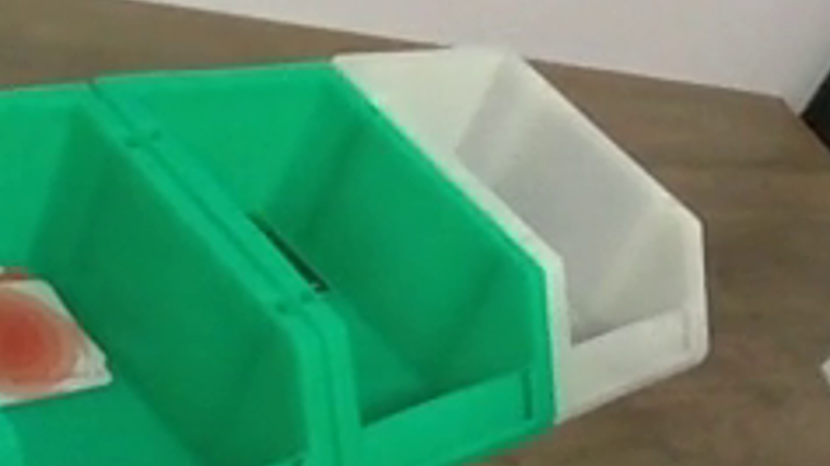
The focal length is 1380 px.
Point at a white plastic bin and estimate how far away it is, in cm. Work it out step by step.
Position in the image: (614, 243)
Edges: (460, 49), (664, 376)
Size in the image = √((664 − 460)² + (376 − 49)²) = 385 px
Physical size ≈ 19.0 cm
Distance = focal length × physical size ÷ size in the image = 1380 × 19.0 ÷ 385 = 68.1 cm
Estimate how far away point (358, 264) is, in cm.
59.5
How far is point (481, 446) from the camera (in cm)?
52.7
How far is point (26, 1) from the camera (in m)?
0.658
